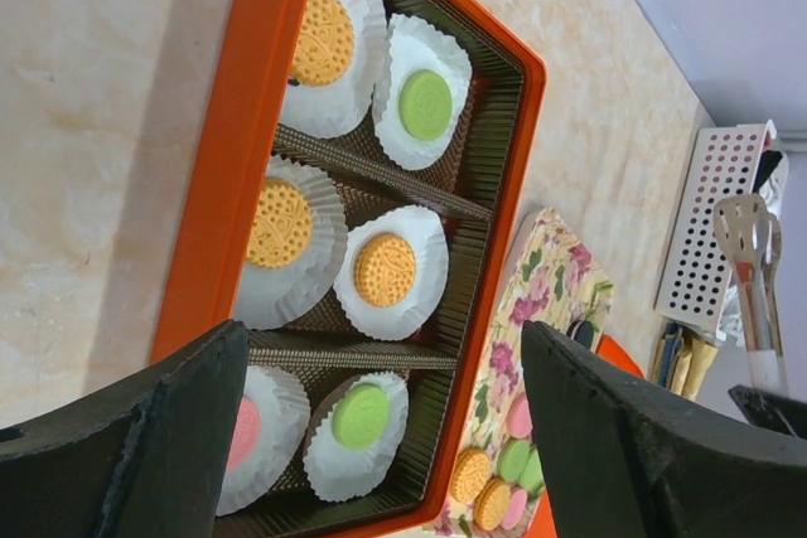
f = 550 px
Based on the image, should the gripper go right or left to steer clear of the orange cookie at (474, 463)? Left
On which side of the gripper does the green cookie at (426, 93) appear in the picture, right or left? Right
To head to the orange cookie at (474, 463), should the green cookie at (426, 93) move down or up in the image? Down
